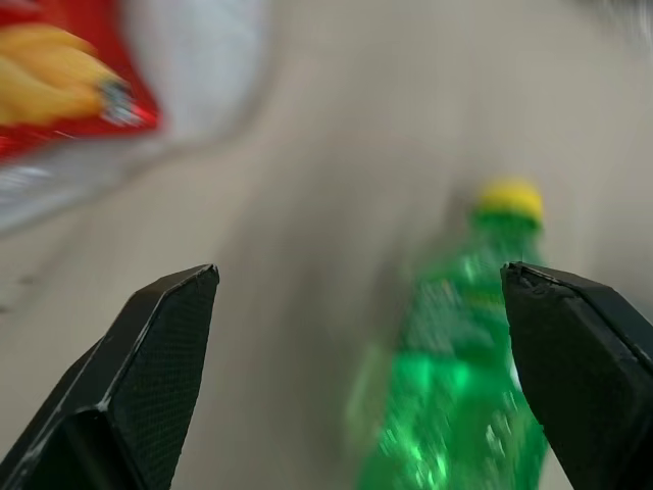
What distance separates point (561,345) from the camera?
I'd estimate 7.4 cm.

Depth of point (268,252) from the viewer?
It's about 17.7 cm away.

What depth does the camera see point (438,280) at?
It's about 17.0 cm away.

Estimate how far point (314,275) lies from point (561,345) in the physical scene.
I'd say 11.2 cm.

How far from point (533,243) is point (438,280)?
roughly 4.9 cm

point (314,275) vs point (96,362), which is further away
The farther one is point (314,275).

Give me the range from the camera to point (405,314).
Roughly 17.0 cm.

